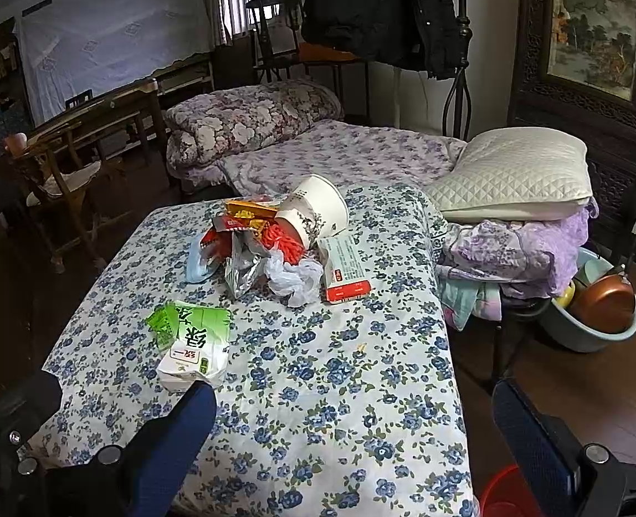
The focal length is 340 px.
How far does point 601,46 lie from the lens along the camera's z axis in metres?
0.68

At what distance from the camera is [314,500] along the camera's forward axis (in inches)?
7.91

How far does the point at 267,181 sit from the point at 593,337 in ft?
3.47

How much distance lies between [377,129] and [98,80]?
9.287 feet

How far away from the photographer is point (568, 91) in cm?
85.2

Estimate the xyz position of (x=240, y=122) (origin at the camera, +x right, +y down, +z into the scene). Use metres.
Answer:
(-0.345, -0.590, 1.374)

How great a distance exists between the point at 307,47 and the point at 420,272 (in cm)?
177.9

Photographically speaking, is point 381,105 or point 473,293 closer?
point 473,293

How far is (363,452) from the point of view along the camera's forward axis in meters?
0.23

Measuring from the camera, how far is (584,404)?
0.64 meters

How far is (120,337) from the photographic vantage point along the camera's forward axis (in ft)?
1.17

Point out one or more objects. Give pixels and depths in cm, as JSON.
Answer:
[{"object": "pillow", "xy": [515, 175], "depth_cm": 56.7}, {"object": "red bin", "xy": [512, 516], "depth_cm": 46.4}, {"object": "blue face mask", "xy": [198, 264], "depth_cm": 40.3}, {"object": "white paper cup", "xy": [316, 209], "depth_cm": 42.7}, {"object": "blue-flowered cloth", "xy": [343, 386], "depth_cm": 27.5}, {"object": "copper pan", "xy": [601, 308], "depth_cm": 67.0}]

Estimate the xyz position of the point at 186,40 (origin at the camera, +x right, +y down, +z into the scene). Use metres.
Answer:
(-1.391, -2.223, 2.782)

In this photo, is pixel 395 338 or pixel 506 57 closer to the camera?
pixel 395 338

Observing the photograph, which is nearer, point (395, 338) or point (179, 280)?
point (395, 338)

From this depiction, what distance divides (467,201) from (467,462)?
53.0cm

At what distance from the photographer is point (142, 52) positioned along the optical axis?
2.58 metres

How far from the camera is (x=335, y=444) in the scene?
0.772ft
